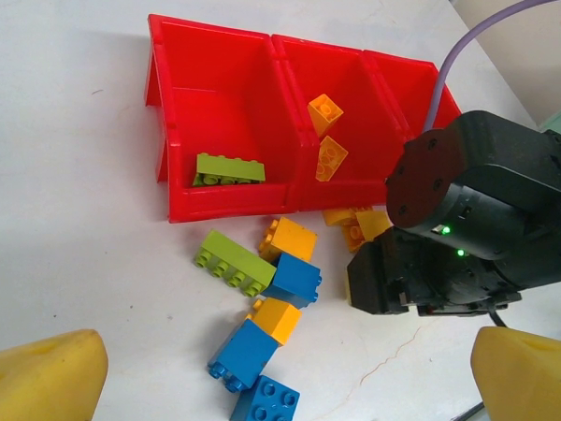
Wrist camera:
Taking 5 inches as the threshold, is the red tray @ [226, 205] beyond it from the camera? yep
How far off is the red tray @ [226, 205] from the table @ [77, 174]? 5.1 inches
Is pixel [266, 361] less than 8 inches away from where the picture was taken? nope
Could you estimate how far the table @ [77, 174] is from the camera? 12.2 inches
